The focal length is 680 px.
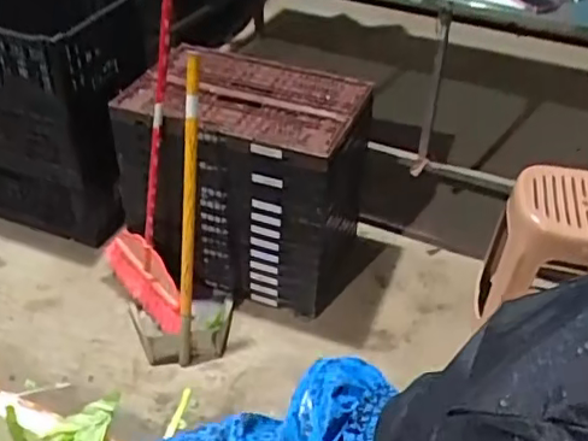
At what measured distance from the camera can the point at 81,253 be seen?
218.5 cm

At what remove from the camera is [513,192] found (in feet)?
6.13

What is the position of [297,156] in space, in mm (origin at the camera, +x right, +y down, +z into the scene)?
(7, -157, 1654)

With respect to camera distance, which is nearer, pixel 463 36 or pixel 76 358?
pixel 76 358

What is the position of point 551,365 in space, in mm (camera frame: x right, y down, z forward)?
(86, 49, 229)

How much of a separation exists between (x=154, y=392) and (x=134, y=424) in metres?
0.13

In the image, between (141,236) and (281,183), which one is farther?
(141,236)

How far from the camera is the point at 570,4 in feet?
6.06

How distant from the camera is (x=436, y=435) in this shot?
0.846 feet

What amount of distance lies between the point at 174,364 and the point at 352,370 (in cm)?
151.8

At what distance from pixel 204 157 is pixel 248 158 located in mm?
121

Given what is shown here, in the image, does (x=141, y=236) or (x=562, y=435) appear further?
(x=141, y=236)

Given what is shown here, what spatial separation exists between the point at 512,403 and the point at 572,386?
2.1 cm

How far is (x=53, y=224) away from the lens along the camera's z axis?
2.22 meters

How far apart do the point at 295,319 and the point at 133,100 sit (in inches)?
30.11

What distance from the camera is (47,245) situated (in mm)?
2219

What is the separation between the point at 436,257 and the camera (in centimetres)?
231.5

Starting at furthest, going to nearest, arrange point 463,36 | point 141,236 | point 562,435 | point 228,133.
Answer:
point 463,36 → point 141,236 → point 228,133 → point 562,435

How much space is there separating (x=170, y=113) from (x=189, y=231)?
0.991ft

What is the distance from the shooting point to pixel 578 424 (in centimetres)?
21.6

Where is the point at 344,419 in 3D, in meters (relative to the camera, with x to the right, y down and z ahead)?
(0.028, 0.112, 0.382)

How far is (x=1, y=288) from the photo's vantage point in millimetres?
2062

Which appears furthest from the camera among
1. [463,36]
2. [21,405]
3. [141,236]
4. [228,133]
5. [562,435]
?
[463,36]
